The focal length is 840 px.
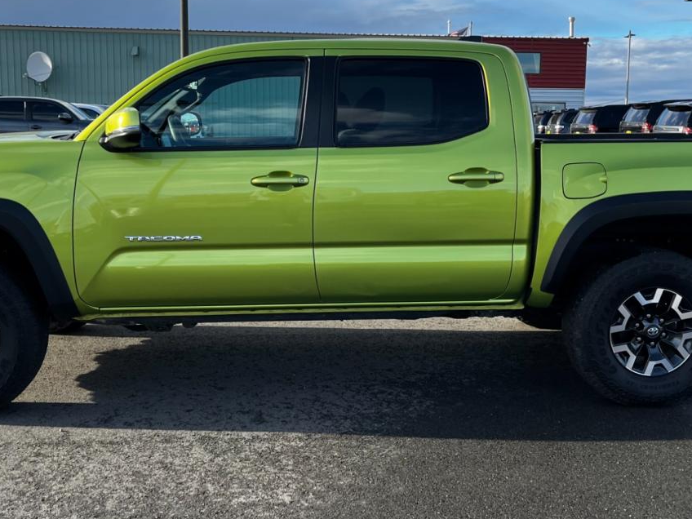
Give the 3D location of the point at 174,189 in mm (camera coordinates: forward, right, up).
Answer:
(4184, -857, 349)

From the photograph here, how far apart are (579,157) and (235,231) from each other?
182cm

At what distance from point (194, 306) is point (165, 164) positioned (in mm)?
749

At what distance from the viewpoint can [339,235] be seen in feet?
14.0

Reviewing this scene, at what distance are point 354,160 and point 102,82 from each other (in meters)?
34.3

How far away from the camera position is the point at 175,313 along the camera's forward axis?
14.4ft

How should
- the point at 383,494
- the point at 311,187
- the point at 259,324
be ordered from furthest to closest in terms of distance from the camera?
the point at 259,324
the point at 311,187
the point at 383,494

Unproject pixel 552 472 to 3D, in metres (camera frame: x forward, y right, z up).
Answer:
(3.70, 0.90, -0.93)

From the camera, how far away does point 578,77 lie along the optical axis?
133 feet

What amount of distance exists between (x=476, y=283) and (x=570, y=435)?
0.88 meters

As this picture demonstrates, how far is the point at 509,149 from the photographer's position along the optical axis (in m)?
4.34

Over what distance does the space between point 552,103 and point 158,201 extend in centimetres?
3788

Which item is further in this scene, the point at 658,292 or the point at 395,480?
the point at 658,292

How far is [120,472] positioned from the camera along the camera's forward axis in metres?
3.72

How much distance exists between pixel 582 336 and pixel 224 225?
6.38ft

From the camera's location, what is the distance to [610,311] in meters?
4.42

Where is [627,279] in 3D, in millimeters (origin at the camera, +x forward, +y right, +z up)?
(4409, 1473, -104)

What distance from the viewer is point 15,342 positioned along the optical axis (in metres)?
4.23

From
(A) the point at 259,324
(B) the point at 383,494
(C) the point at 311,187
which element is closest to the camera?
(B) the point at 383,494

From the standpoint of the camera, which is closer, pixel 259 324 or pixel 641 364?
pixel 641 364

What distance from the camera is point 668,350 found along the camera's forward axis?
449 centimetres

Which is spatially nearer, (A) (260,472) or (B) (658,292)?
(A) (260,472)

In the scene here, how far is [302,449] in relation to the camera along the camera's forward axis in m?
3.97
